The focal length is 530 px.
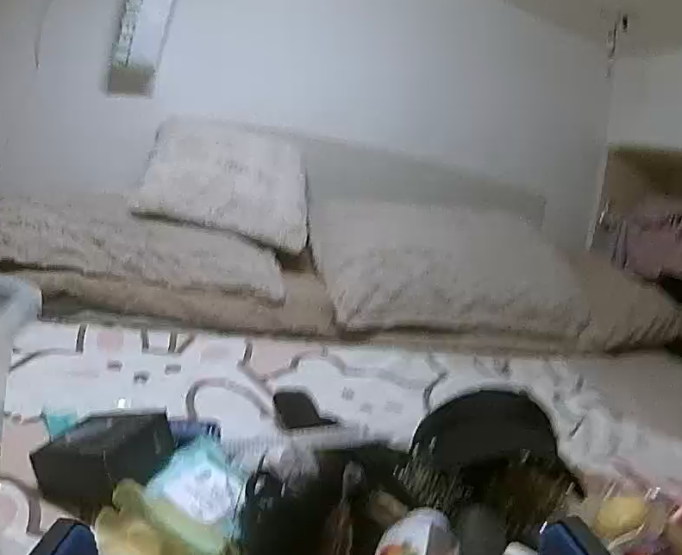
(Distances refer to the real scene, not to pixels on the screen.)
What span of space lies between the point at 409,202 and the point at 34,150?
1.039 meters

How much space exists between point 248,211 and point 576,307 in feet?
2.655

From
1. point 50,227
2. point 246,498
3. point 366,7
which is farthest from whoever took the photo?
point 366,7

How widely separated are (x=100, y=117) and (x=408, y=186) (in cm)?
86.1

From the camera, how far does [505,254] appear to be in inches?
50.08

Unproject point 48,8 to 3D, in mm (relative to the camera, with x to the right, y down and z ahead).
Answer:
(-737, -749, 1116)

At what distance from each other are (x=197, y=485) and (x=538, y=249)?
115.2cm

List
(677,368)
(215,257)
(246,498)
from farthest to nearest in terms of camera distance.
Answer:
1. (677,368)
2. (215,257)
3. (246,498)

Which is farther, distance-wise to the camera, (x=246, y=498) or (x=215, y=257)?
(x=215, y=257)

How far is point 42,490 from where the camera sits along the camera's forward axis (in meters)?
0.400

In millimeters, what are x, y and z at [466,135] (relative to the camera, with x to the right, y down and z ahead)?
(372, -431, 1527)

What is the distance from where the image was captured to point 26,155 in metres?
1.191

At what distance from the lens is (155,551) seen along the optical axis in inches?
13.76

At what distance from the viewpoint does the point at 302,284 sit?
1094mm

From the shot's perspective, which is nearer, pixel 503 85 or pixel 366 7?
pixel 366 7

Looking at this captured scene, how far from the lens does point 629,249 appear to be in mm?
1539

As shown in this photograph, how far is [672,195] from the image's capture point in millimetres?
1583

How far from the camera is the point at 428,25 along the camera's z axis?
1.417 meters

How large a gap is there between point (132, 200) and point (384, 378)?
63.6cm

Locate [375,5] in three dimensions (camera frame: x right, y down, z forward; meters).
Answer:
(0.104, -0.775, 1.363)

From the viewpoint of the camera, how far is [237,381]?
72.4 centimetres

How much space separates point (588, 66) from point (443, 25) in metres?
0.562

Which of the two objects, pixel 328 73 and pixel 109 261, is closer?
pixel 109 261
